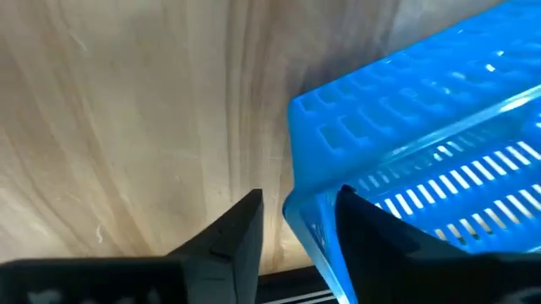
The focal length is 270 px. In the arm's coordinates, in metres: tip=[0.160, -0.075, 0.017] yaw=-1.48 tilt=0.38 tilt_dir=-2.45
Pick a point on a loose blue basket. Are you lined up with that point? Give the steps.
Loose blue basket: pixel (423, 169)
Going straight down, the gripper lands at: (302, 199)
Gap right in the image: about 0.079 m
Gap up in the image: about -0.020 m (measured in the arm's xy plane; from this camera angle, the point appears above the landing spot)
Image right, in the arm's axes = (cos(yaw), sin(yaw)) = (cos(-1.48), sin(-1.48)) = (0.091, -0.996)
Image up, in the arm's axes = (-sin(yaw), cos(yaw)) = (0.996, 0.091)
Move = gap right * image right + gap up * image up = 0.079 * (0.091, -0.996) + (-0.020) * (0.996, 0.091) = (-0.013, -0.081) m
Goal = tip + move = (0.160, -0.075) + (-0.013, -0.081) = (0.147, -0.156) m
Length of the move = sqrt((-0.013)^2 + (-0.081)^2) = 0.082 m
Lined up (within 0.02 m)? 0.082 >= 0.02, so no
